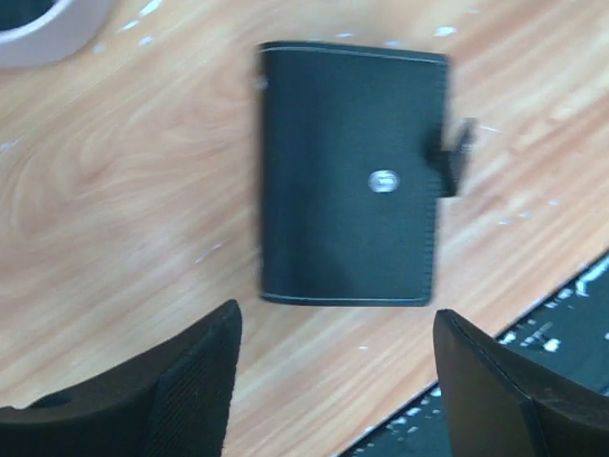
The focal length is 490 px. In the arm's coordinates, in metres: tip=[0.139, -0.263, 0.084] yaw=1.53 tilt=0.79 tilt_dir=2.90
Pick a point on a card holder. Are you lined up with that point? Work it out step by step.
Card holder: at (358, 167)
Going straight down, the gripper lands at: (317, 288)
Error right in the image ≈ 0.016 m
Error up in the image ≈ 0.050 m
Image right, in the arm's axes = (cos(yaw), sin(yaw)) = (cos(1.53), sin(1.53)) = (0.041, 0.999)
Image up, in the arm's axes = (-sin(yaw), cos(yaw)) = (-0.999, 0.041)
Move = error right × image right + error up × image up = 0.016 × (0.041, 0.999) + 0.050 × (-0.999, 0.041) = (-0.049, 0.018) m
New position = tip + move = (0.139, -0.263) + (-0.049, 0.018) = (0.090, -0.245) m
Distance to move = √((-0.049)² + 0.018²) = 0.052 m
Lined up (within 0.02 m)? 0.052 ≥ 0.02, so no
